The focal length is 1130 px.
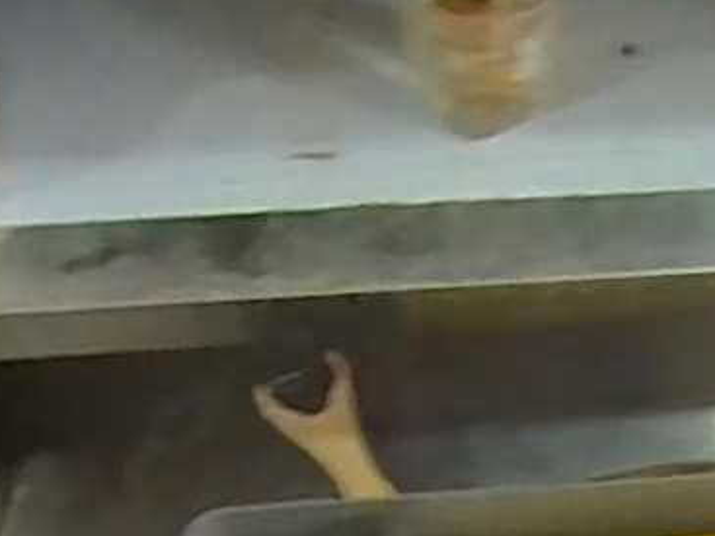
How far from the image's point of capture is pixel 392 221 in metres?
0.54

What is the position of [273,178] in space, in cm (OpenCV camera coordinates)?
(-3.8, -4.3, 55.6)

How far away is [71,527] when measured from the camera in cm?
84.8

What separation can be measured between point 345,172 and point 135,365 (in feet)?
1.03

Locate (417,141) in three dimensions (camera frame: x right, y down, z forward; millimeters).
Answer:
(31, -63, 569)

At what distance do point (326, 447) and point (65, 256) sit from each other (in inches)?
12.42

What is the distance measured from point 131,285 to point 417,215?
133 mm

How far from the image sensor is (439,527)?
0.54 meters

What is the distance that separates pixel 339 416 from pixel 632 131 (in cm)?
32.9

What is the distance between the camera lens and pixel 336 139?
0.57m

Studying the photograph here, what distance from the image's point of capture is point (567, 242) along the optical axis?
504mm

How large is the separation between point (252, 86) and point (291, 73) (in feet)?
0.07

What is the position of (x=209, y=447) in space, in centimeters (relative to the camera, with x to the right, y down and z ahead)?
(-10.8, 13.5, 87.9)

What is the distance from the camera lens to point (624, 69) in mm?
583

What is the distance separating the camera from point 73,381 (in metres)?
0.80

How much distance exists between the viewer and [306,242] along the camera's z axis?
1.782 ft

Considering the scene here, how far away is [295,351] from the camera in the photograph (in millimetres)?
876
